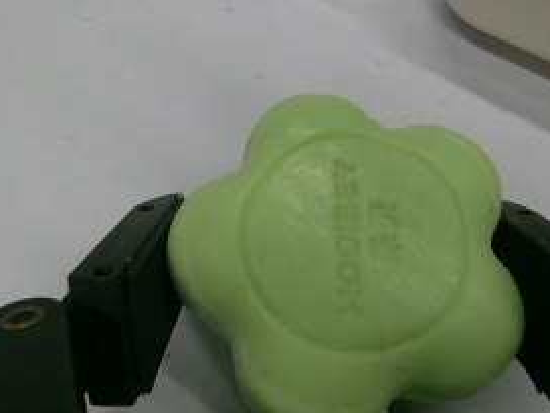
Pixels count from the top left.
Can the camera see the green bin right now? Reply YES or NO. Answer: NO
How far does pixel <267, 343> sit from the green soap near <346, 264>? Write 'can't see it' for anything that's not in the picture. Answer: I'd say 1.6 cm.
